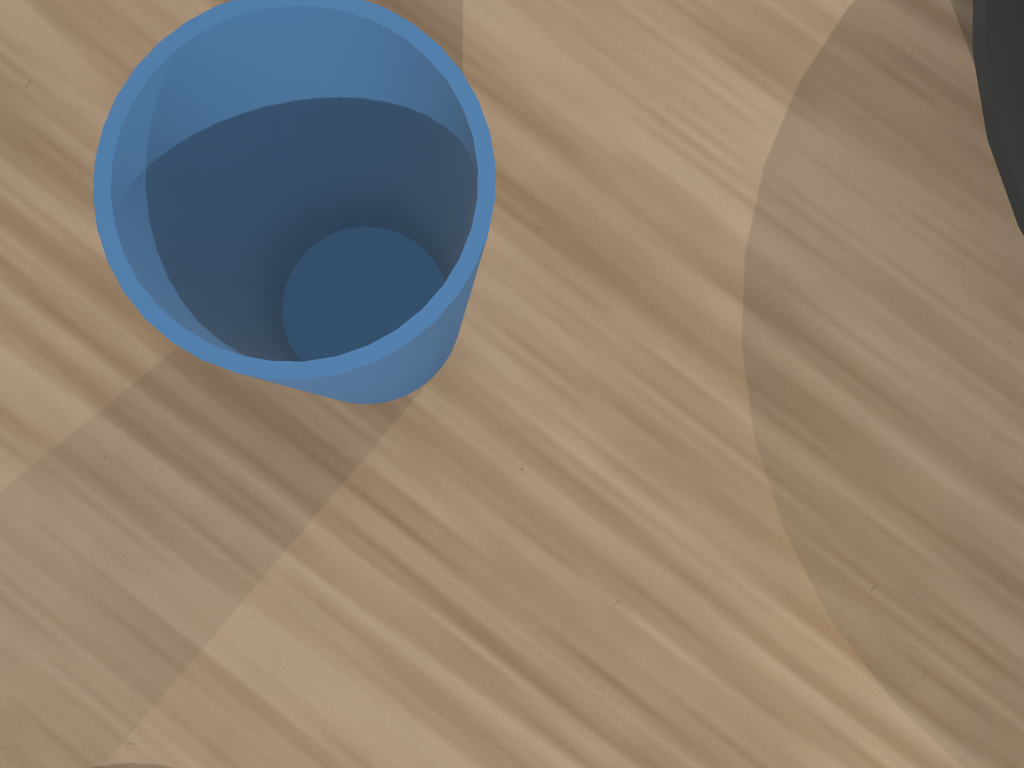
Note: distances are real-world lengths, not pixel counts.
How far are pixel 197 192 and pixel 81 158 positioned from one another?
0.311 feet

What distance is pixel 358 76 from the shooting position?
10.16 inches

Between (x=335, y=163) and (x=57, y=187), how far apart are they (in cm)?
9.0

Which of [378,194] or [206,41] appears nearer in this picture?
[206,41]

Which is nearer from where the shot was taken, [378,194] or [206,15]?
[206,15]

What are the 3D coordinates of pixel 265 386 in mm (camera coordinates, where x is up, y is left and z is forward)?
(-1, 62, 341)

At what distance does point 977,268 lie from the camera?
1.131 ft

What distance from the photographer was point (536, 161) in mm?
349

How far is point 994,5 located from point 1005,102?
22 millimetres

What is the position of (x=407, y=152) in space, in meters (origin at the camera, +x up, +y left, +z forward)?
(0.049, 0.022, 0.285)

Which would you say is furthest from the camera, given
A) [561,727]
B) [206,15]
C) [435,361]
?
[561,727]

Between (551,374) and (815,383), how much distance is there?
66 mm

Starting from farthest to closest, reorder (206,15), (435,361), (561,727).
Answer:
(561,727)
(435,361)
(206,15)

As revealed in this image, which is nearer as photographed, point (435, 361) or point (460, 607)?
point (435, 361)

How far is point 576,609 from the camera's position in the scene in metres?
0.333

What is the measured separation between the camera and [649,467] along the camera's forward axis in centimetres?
33.8

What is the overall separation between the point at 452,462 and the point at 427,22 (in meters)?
0.115

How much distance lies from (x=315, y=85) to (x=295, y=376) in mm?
69

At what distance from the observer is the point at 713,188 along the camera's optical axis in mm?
348

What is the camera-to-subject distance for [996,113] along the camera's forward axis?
30.4 centimetres

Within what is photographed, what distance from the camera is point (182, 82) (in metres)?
0.242

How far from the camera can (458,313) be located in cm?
26.4

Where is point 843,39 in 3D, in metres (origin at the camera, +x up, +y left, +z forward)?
(0.090, -0.086, 0.353)
